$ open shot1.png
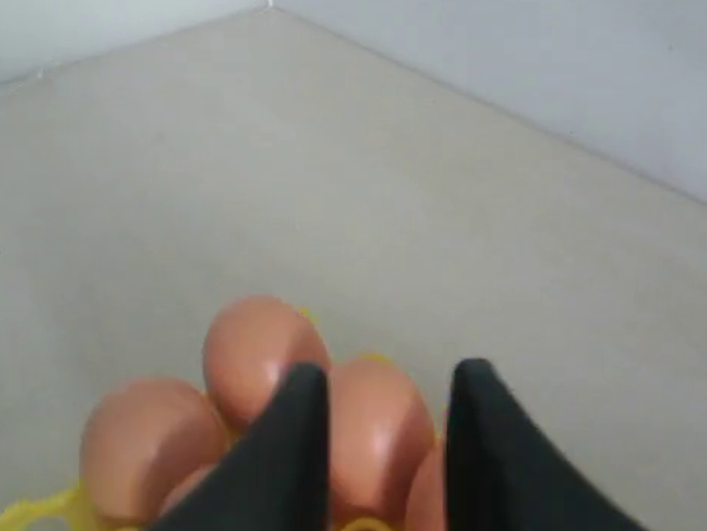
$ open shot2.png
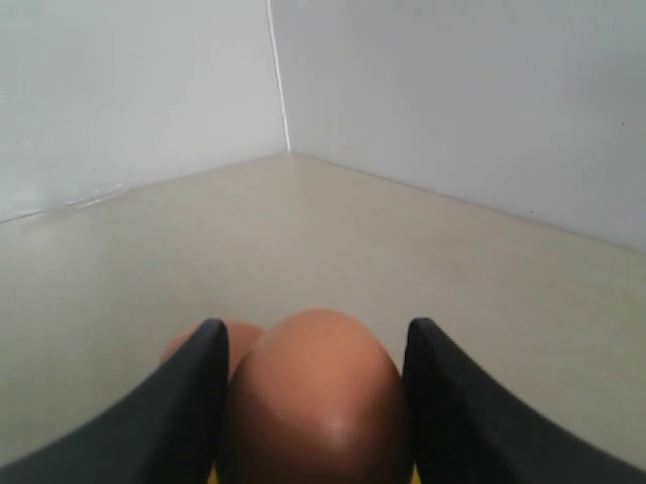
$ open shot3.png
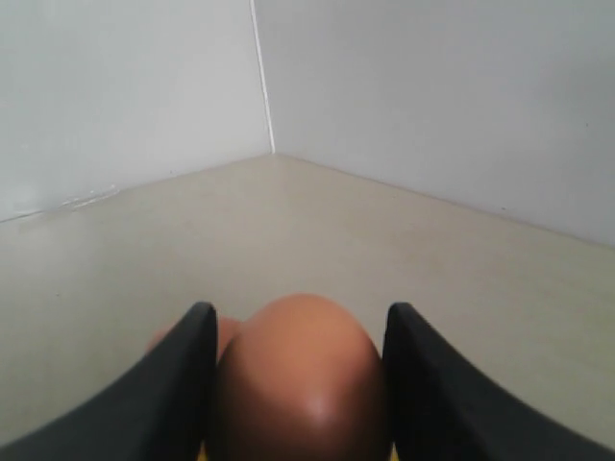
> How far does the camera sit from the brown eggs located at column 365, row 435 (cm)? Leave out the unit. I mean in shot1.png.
22
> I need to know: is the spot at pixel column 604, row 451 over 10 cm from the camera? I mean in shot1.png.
Yes.
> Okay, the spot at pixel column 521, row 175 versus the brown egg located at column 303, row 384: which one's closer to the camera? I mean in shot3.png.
brown egg located at column 303, row 384
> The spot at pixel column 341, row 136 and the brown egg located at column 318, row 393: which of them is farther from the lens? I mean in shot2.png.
spot at pixel column 341, row 136
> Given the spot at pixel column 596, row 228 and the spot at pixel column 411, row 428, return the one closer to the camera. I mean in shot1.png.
spot at pixel column 411, row 428
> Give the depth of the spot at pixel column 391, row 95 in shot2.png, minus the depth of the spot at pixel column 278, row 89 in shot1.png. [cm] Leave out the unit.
-10
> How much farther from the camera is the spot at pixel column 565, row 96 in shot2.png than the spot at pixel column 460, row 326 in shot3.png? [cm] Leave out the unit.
7
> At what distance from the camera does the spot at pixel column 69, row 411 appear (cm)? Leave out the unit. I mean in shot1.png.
34
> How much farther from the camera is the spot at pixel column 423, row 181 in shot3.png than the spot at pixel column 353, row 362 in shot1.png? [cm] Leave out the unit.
21
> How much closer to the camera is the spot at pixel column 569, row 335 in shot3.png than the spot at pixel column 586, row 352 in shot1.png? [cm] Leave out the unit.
9
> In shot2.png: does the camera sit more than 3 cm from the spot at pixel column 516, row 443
Yes.
